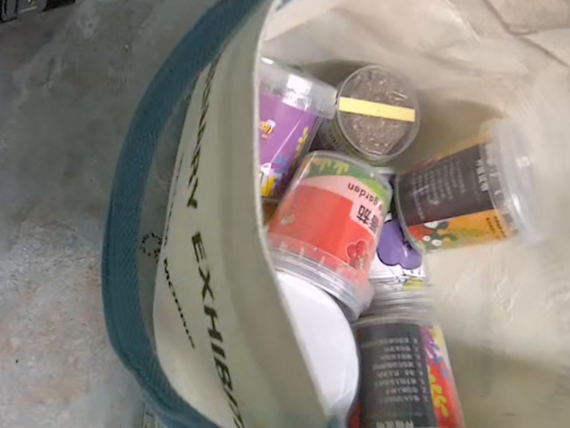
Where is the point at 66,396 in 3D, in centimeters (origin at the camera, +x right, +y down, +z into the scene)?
(-12.8, 9.9, 29.3)

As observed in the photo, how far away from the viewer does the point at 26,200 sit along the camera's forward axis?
1.010 feet

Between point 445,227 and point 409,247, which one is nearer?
point 445,227

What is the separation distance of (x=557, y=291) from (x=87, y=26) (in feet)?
1.13

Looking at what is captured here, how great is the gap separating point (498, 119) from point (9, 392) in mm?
308

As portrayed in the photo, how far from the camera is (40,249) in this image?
305 millimetres

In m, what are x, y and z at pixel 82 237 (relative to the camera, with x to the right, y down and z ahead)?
(-0.128, 0.014, 0.320)

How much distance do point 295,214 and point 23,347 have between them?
17.1 cm

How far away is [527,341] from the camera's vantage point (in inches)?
13.77

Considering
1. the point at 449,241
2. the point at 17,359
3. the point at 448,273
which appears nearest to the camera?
the point at 17,359

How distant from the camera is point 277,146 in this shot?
0.29 metres

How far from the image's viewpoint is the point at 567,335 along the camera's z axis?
13.35 inches

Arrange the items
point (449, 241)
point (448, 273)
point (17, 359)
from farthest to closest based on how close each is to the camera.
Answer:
1. point (448, 273)
2. point (449, 241)
3. point (17, 359)

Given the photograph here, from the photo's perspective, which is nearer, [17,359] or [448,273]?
[17,359]

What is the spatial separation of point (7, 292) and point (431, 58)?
27.2 cm

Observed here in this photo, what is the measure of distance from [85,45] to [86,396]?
0.22m

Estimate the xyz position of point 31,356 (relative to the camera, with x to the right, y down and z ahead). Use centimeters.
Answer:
(-14.7, 7.7, 28.9)

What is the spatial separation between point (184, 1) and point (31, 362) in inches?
10.53

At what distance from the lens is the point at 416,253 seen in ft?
1.13

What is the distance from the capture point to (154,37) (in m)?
0.38

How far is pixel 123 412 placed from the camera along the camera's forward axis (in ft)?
1.01

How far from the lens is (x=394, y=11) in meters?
0.27
